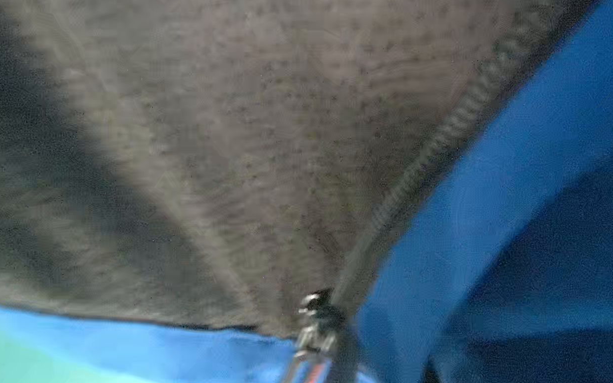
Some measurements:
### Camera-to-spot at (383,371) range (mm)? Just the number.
79

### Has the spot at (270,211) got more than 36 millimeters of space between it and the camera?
yes

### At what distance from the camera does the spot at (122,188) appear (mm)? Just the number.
76

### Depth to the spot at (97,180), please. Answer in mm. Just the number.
74

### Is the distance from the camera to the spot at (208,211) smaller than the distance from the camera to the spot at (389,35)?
no

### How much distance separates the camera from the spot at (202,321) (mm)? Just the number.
103

